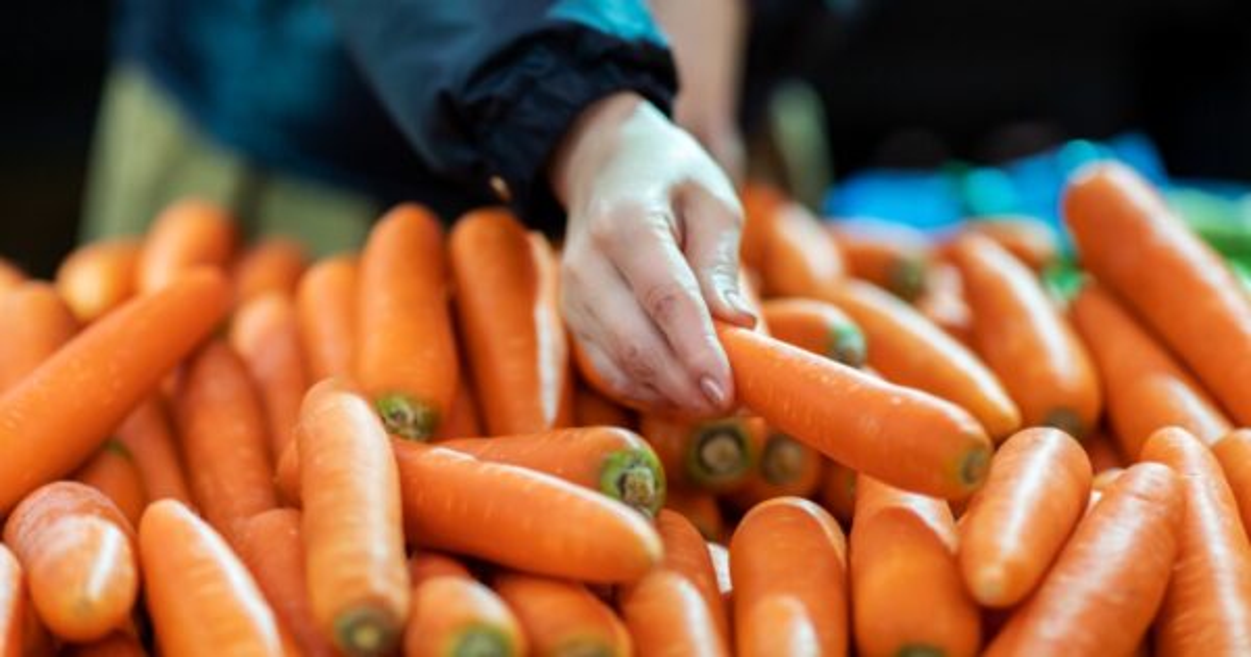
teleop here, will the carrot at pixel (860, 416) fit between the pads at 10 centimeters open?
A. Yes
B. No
A. Yes
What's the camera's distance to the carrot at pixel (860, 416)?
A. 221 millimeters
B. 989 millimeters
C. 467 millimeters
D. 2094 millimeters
B. 989 millimeters
